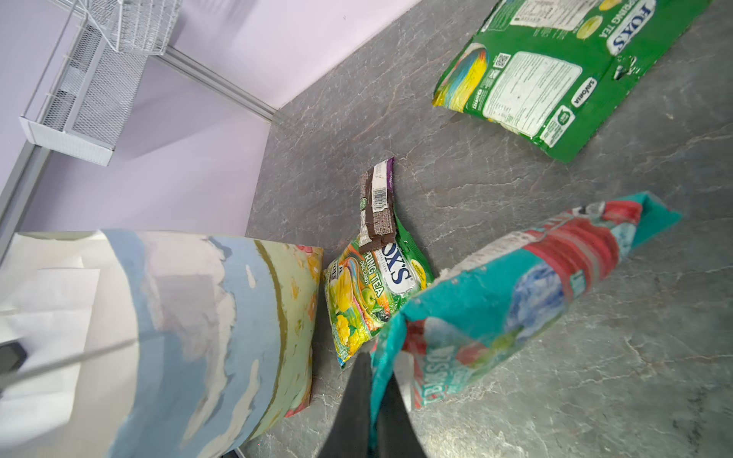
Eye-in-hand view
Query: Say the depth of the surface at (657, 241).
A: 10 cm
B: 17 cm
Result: B
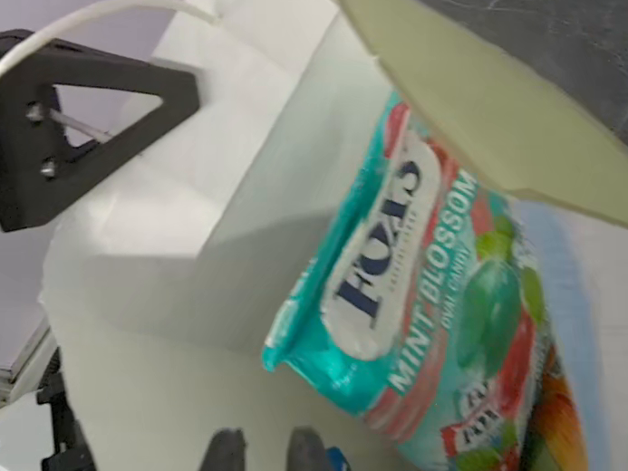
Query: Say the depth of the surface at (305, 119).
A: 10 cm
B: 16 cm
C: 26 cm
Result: C
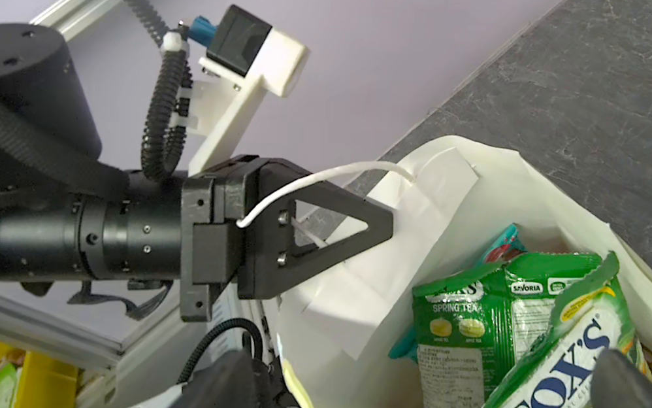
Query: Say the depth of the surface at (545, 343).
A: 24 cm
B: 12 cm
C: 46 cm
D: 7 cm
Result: A
